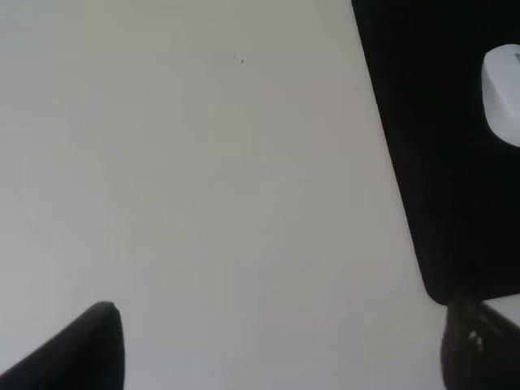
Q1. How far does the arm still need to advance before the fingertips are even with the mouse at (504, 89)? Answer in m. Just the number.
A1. 0.310

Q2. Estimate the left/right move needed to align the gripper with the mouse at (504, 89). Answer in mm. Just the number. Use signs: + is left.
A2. -196

